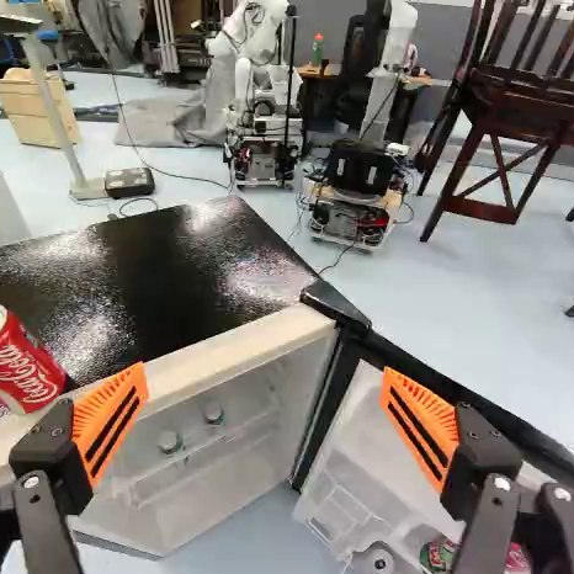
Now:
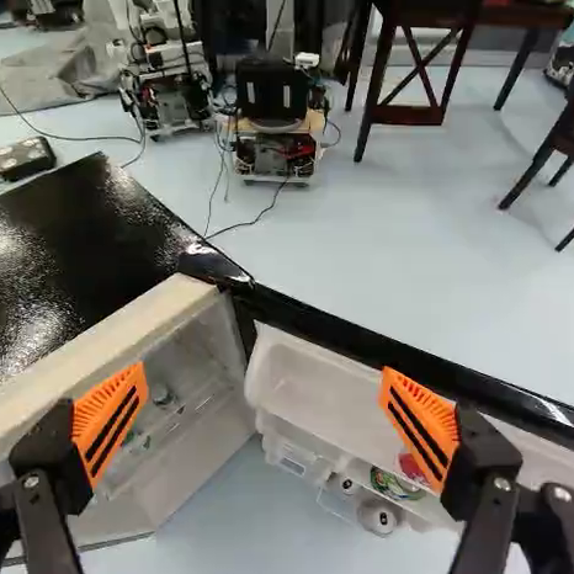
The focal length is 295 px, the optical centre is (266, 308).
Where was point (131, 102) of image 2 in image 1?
[230, 156]
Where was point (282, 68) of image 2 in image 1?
[373, 152]
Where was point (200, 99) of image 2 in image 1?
[288, 163]
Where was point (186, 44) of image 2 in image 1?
[289, 119]
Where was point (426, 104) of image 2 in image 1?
[502, 203]
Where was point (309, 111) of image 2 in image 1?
[389, 190]
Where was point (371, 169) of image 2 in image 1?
[435, 250]
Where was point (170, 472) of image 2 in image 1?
[195, 496]
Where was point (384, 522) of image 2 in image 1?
out of view
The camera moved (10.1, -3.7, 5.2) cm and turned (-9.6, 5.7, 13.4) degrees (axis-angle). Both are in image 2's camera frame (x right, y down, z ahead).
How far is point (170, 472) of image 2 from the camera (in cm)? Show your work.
Match in image 1: (195, 496)
Lens distortion: small
Without the rotation = (195, 496) rotated by (9.6, -5.7, -13.4) degrees = (209, 449)
Disparity in x = 209 - 170 = 39 px
Pixels from centre = 209 - 266 = -57 px
Depth = (focal length · move right - pixels from centre · move ahead) / disparity = (295 · 10.1 - (-57) · 5.2) / 39 = (2979.5 - (-296.4)) / 39 = 3275.9 / 39 = 84.0 cm
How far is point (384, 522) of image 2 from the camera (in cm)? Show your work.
Match in image 1: out of view, so can't triangulate
Depth ≈ 70.3 cm
